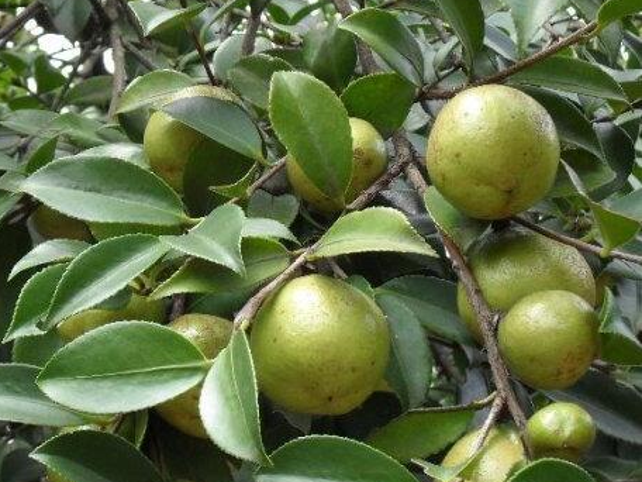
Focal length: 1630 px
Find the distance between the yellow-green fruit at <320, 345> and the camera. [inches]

~21.8 inches

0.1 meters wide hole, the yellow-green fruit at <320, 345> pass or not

yes

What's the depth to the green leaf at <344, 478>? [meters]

~0.545 meters

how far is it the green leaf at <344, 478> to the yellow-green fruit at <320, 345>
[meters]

~0.045 meters

